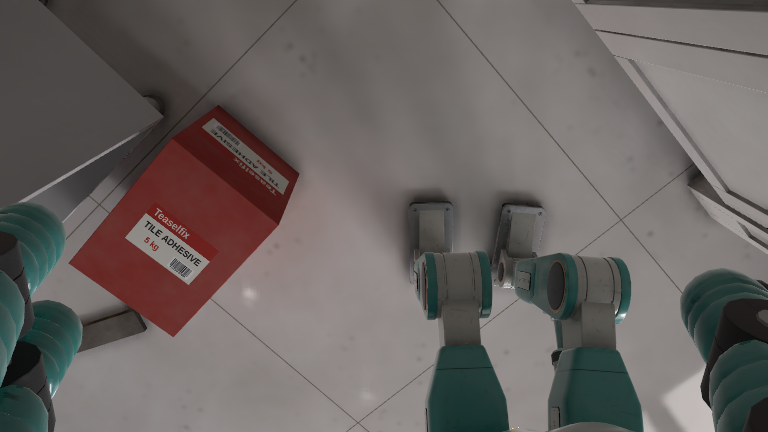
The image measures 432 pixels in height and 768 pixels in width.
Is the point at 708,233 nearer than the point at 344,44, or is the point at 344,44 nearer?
the point at 344,44

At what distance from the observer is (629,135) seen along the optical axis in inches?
48.78

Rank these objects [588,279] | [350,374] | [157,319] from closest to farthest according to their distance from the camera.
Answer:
[588,279] → [157,319] → [350,374]

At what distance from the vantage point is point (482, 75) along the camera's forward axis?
1.188 metres

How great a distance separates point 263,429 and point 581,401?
0.958 metres

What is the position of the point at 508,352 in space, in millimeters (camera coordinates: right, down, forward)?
(307, 337, 1429)

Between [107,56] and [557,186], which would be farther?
[557,186]

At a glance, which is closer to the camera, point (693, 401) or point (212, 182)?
point (212, 182)

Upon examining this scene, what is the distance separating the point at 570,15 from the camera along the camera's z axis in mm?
1150

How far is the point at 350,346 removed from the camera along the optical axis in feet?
4.640

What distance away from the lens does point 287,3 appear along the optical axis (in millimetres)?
1132

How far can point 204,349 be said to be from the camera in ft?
4.625

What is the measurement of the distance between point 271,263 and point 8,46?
2.228ft

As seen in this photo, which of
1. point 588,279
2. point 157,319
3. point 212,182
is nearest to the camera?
point 588,279

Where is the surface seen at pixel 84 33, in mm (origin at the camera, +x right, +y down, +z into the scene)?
(-592, -361, 1145)

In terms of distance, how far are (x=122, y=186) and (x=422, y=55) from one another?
0.702 m

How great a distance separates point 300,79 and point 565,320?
2.273 feet

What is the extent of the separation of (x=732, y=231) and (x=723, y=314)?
55.98 inches

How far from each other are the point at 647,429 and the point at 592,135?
825 millimetres

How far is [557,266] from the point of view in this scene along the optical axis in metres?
0.901

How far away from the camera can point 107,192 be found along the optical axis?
4.144 ft

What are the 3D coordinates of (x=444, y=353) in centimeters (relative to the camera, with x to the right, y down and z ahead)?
(8.7, 19.7, 82.8)

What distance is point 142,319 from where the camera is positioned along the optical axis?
137.6 centimetres
